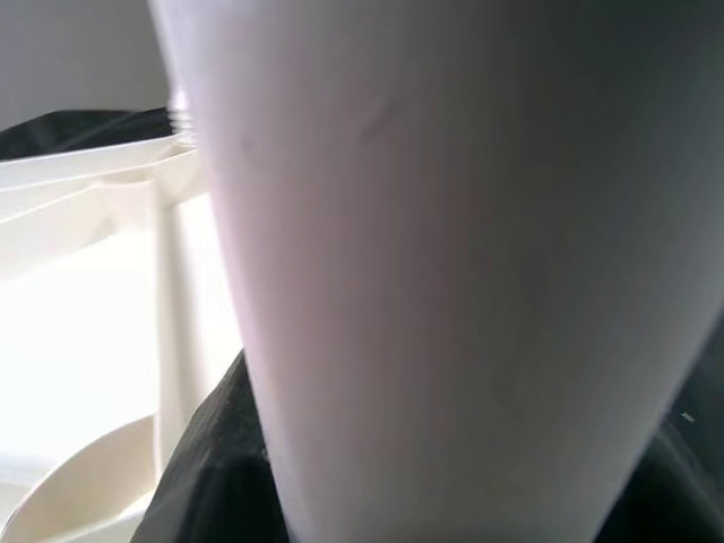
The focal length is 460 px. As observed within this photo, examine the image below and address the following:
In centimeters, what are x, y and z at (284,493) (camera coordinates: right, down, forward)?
(-1.1, 3.2, 6.4)

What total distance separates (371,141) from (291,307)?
2.2 cm

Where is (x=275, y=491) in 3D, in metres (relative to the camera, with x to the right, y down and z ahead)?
(-0.012, 0.031, 0.062)

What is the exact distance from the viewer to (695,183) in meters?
0.05

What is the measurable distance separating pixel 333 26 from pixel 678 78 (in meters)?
0.03

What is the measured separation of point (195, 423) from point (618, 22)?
0.230 feet

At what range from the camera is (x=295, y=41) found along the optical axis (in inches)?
1.71

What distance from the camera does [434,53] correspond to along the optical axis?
0.04m

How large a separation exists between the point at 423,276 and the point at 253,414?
33mm

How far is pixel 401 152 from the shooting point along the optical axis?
0.146 feet

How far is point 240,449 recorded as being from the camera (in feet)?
0.20

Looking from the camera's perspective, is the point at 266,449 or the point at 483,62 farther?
the point at 266,449

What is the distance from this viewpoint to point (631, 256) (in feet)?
0.16

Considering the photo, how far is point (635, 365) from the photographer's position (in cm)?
5.7

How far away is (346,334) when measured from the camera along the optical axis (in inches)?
2.08

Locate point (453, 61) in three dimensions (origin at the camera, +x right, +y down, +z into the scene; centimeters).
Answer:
(0.8, -1.8, 4.1)

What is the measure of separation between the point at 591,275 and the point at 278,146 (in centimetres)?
3.6

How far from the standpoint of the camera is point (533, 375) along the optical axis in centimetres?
5.4

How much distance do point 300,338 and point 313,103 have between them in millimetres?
27
